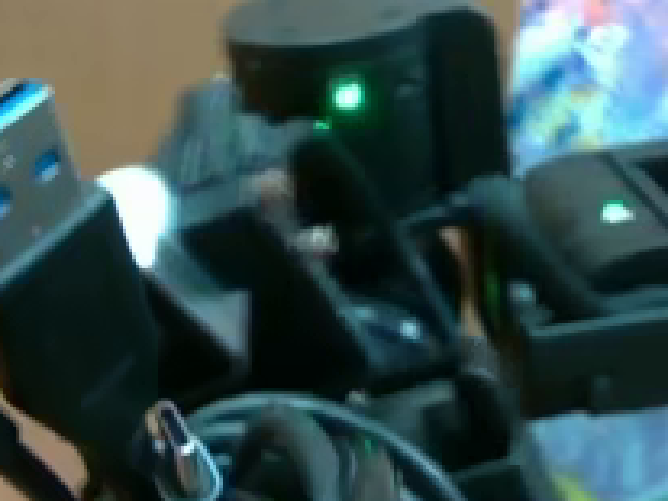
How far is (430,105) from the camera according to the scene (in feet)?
0.878

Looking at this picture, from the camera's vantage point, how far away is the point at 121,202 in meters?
0.190

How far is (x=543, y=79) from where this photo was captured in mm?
889

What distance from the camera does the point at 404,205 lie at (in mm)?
272

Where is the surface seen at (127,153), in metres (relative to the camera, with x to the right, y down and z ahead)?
(-0.165, -0.078, 0.850)

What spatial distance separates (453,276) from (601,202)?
4.9cm

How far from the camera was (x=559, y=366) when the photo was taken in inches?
10.98

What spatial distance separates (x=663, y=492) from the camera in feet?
3.675

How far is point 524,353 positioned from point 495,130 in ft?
0.196

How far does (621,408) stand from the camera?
0.287 m

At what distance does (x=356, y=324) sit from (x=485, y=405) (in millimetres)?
32

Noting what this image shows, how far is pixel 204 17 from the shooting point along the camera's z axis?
80.7 cm

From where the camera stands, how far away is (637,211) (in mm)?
294

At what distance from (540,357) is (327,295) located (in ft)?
0.292

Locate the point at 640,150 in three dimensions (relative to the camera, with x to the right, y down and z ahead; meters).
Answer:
(0.097, -0.031, 0.327)

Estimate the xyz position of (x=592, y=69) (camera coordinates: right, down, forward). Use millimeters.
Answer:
(221, -154, 890)
